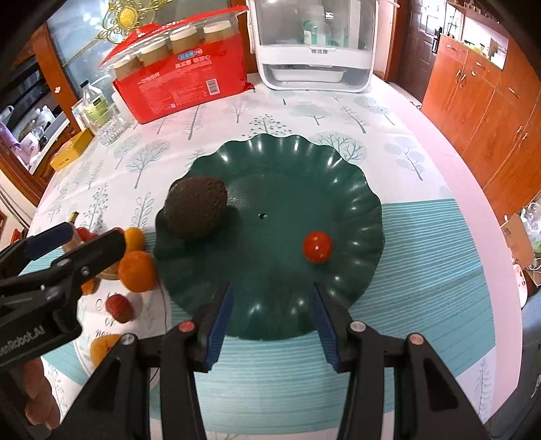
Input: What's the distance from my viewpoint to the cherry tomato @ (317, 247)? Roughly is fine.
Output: 178 mm.
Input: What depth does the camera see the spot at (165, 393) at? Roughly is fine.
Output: 42 mm.
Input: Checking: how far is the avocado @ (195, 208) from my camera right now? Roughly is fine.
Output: 178 mm.
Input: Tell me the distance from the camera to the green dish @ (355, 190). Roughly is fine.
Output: 210 mm.
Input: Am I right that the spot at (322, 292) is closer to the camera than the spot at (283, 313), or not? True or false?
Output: True.
